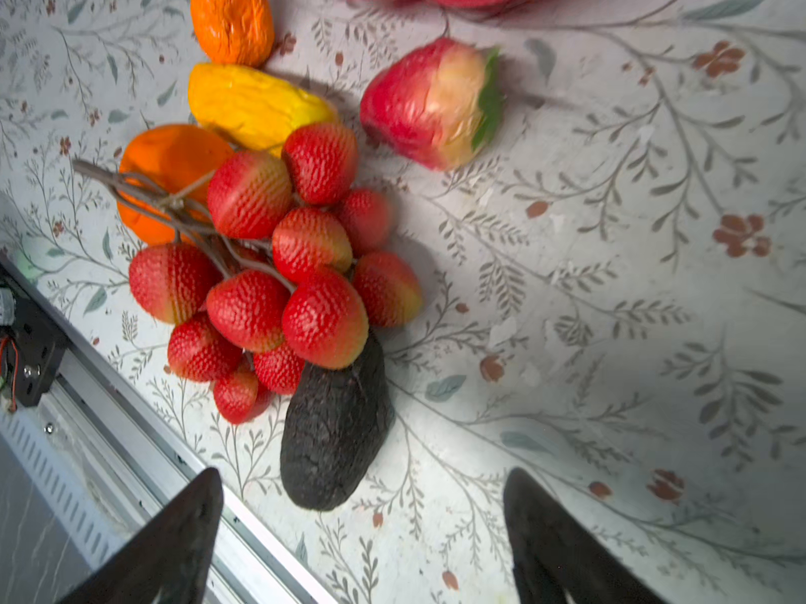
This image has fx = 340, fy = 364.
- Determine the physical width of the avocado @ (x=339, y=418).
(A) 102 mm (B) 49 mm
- (B) 49 mm
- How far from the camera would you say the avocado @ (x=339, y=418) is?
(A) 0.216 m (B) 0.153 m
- (B) 0.153 m
